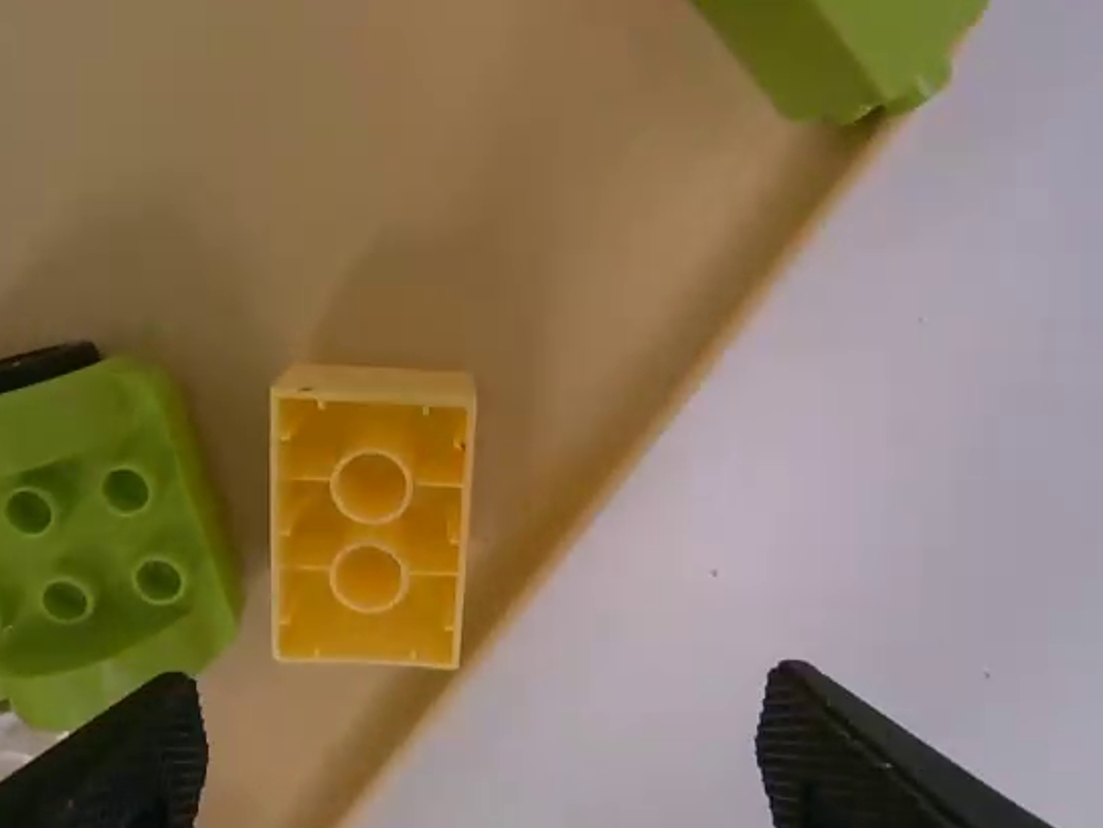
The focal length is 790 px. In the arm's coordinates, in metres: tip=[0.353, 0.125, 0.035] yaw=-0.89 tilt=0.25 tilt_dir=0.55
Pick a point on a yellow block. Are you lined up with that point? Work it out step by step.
Yellow block: at (369, 517)
Going straight down, the gripper lands at: (478, 571)
Gap right in the image ≈ -0.018 m
Gap up in the image ≈ 0.012 m
Image right, in the arm's axes = (cos(yaw), sin(yaw)) = (cos(-0.89), sin(-0.89)) = (0.629, -0.777)
Image up, in the arm's axes = (-sin(yaw), cos(yaw)) = (0.777, 0.629)
Move = gap right × image right + gap up × image up = -0.018 × (0.629, -0.777) + 0.012 × (0.777, 0.629) = (-0.002, 0.022) m
Target = tip + move = (0.353, 0.125) + (-0.002, 0.022) = (0.351, 0.147) m
Distance to move = √((-0.002)² + 0.022²) = 0.022 m
Lined up (within 0.02 m)? 0.022 ≥ 0.02, so no
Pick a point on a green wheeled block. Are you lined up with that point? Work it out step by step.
Green wheeled block: at (31, 539)
Going straight down, the gripper lands at: (478, 571)
Gap right in the image ≈ -0.073 m
Gap up in the image ≈ 0.008 m
Image right, in the arm's axes = (cos(yaw), sin(yaw)) = (cos(-0.89), sin(-0.89)) = (0.629, -0.777)
Image up, in the arm's axes = (-sin(yaw), cos(yaw)) = (0.777, 0.629)
Move = gap right × image right + gap up × image up = -0.073 × (0.629, -0.777) + 0.008 × (0.777, 0.629) = (-0.040, 0.062) m
Target = tip + move = (0.353, 0.125) + (-0.040, 0.062) = (0.313, 0.187) m
Distance to move = √((-0.040)² + 0.062²) = 0.074 m
Lined up (within 0.02 m)? 0.074 ≥ 0.02, so no
